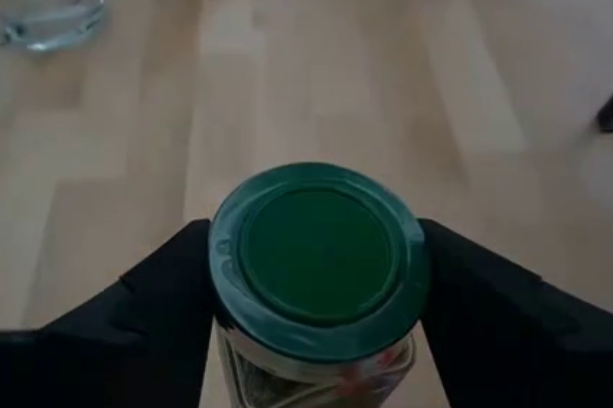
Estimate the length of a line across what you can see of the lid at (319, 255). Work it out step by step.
Actual span ≈ 4.1 cm
Endpoints: (319, 163), (319, 362)
Span in pixels = 362 − 163 = 199 px
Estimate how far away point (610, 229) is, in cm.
25.6
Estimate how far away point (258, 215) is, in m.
0.10
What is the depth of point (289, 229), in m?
0.10
